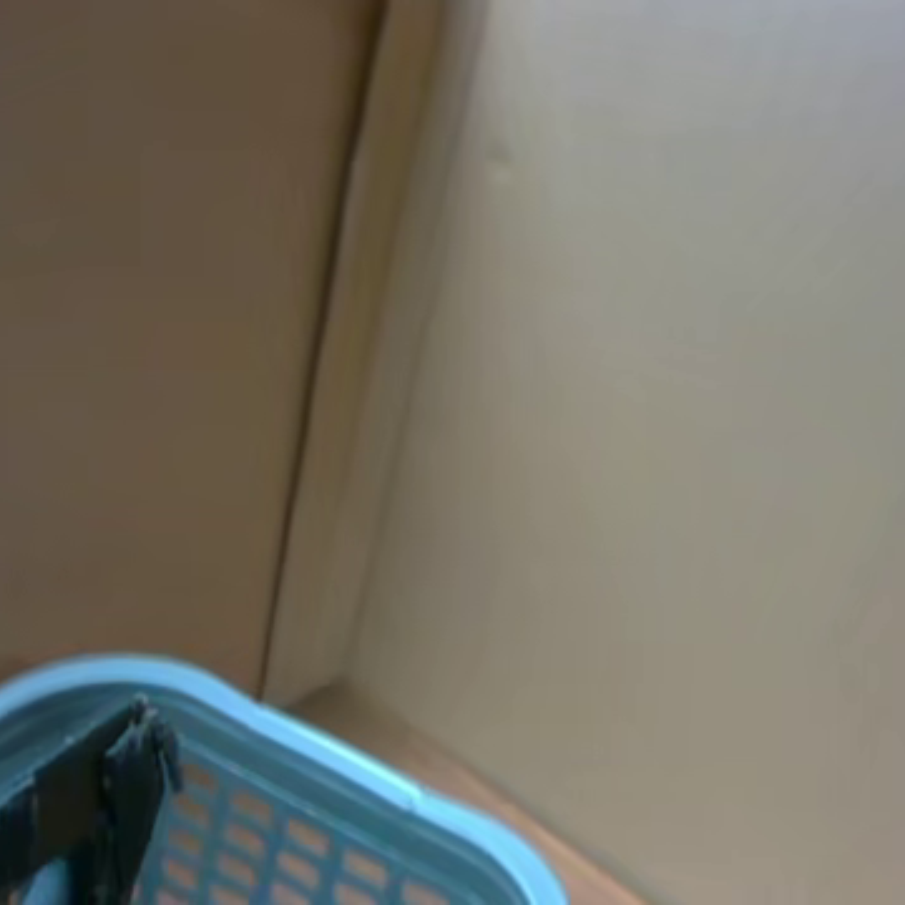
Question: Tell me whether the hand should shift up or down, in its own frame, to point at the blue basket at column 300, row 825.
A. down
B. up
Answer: A

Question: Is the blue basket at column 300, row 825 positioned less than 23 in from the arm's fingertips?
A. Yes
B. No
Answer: A

